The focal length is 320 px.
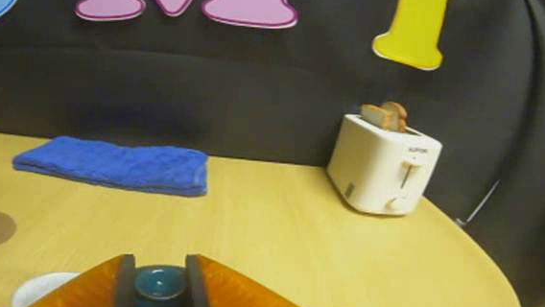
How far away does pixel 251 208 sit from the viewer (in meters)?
0.476

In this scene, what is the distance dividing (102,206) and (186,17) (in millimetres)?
388

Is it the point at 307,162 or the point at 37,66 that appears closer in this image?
the point at 37,66

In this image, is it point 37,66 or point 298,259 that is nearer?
point 298,259

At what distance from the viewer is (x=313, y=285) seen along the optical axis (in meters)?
0.320

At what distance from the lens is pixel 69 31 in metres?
0.434

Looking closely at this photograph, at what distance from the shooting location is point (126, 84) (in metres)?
0.522

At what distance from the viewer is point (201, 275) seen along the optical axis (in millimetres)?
119

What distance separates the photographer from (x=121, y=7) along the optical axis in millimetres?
434

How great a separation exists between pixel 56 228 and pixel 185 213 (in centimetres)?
18.6

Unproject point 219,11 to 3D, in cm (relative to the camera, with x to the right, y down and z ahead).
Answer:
(-7.4, -27.7, 47.4)

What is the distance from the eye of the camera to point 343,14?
0.509 meters

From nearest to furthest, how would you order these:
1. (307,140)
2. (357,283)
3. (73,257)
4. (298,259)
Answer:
(73,257) → (357,283) → (298,259) → (307,140)

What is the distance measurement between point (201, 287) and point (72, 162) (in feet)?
1.573

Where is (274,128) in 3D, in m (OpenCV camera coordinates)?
(0.006, -0.058, 0.628)

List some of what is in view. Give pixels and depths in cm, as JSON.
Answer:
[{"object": "lid", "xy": [158, 302], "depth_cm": 10.8}, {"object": "toaster", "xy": [383, 168], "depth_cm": 47.2}]

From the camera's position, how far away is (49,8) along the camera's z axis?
39.5 centimetres

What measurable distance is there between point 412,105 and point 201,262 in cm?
62.1
